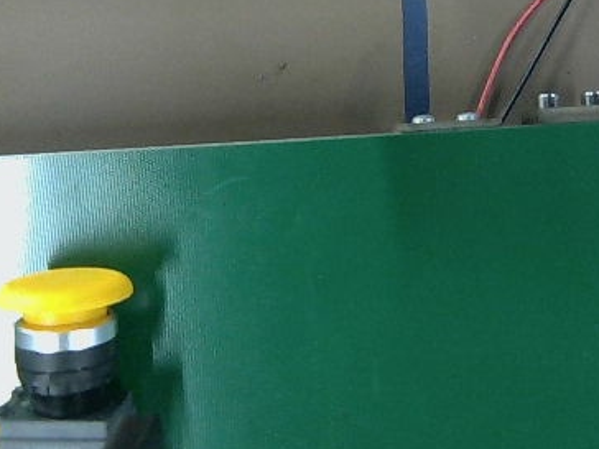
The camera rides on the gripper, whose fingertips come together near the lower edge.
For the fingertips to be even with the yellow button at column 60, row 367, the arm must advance 73 mm.
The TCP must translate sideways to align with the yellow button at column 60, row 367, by 97 mm to the left.
